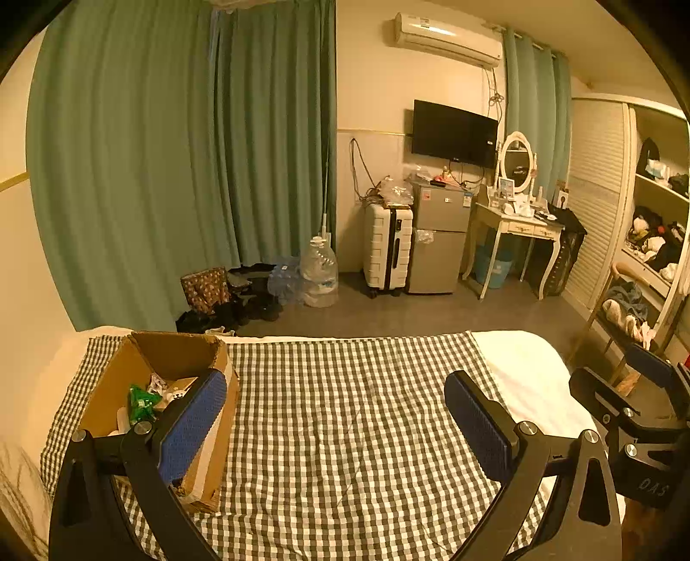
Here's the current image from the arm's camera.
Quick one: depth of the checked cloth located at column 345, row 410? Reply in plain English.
18.0 inches, roughly.
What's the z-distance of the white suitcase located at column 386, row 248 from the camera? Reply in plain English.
Close to 65.6 inches.
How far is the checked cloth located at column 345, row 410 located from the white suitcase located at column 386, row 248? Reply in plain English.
Straight line: 53.2 inches.
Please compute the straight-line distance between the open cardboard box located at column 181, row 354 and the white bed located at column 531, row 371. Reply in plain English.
Roughly 30.0 inches in a straight line.
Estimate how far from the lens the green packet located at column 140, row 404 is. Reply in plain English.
Roughly 13.2 inches.
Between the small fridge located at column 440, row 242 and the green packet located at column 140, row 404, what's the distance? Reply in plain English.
About 68.8 inches.
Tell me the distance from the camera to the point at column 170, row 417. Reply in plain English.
2.8 inches.
